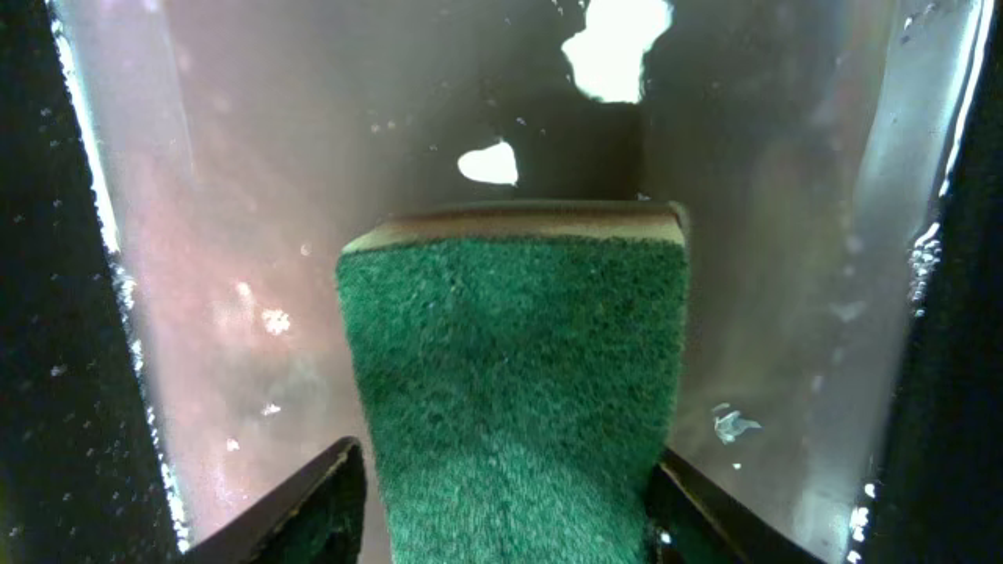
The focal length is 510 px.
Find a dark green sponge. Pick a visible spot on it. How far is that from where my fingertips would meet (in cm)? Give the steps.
Where the fingertips would meet: at (495, 466), depth ≈ 9.5 cm
Dark green sponge: at (517, 331), depth ≈ 7.7 cm
Forward = object depth - fingertip depth = 7.7 - 9.5 = -1.8 cm
Right of the fingertips ≈ 0.3 cm
Down from the fingertips ≈ -2.7 cm
Total distance = sqrt(forward^2 + right^2 + down^2) = sqrt((-1.8)^2 + 0.3^2 + (-2.7)^2) = 3.3 cm
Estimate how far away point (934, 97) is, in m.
0.086
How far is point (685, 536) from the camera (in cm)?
7.1
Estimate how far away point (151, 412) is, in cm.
12.7
